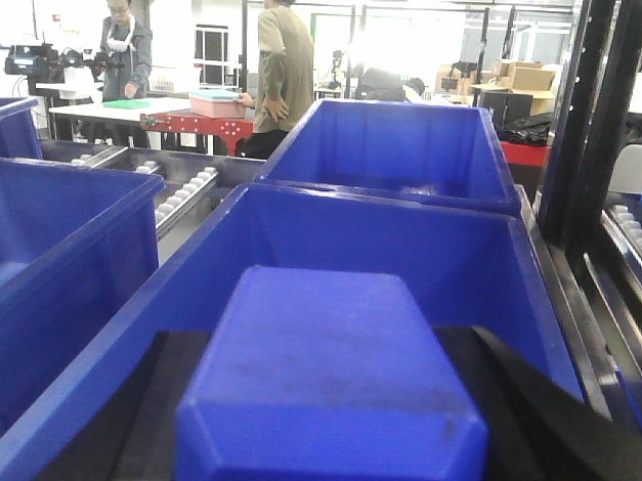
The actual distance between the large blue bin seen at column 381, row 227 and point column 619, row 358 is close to 36 cm.
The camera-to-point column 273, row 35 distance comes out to 217 cm.
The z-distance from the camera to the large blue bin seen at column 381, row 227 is 64 cm.
